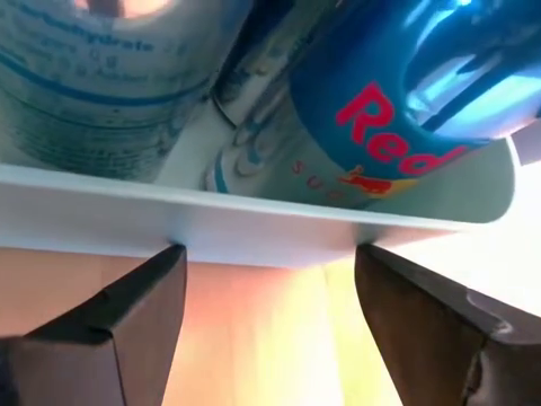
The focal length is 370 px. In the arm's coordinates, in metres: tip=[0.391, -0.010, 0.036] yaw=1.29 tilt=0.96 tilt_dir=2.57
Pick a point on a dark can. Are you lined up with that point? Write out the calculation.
Dark can: pixel (425, 77)
Where the gripper would land if it went straight down: (221, 301)
Error right in the picture: about 0.005 m
Error up in the picture: about 0.018 m
Picture right, in the arm's axes = (cos(yaw), sin(yaw)) = (cos(1.29), sin(1.29)) = (0.277, 0.961)
Picture up, in the arm's axes = (-sin(yaw), cos(yaw)) = (-0.961, 0.277)
Move = error right * picture right + error up * picture up = 0.005 * (0.277, 0.961) + 0.018 * (-0.961, 0.277) = (-0.016, 0.010) m
Target = tip + move = (0.391, -0.010) + (-0.016, 0.010) = (0.375, 0.000) m
Distance to move = sqrt((-0.016)^2 + 0.010^2) = 0.019 m
Lined up (within 0.02 m)? 0.019 < 0.02, so yes
